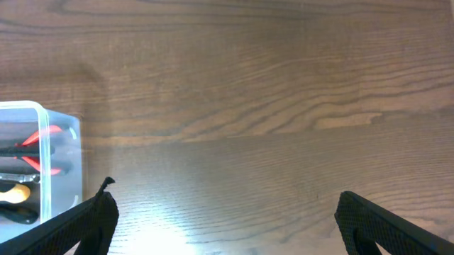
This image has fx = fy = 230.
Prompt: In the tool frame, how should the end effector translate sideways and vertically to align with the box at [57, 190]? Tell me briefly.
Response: The gripper should go 0.222 m left and 0.132 m down.

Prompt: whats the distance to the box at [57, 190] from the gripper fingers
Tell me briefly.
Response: Estimated at 0.307 m.

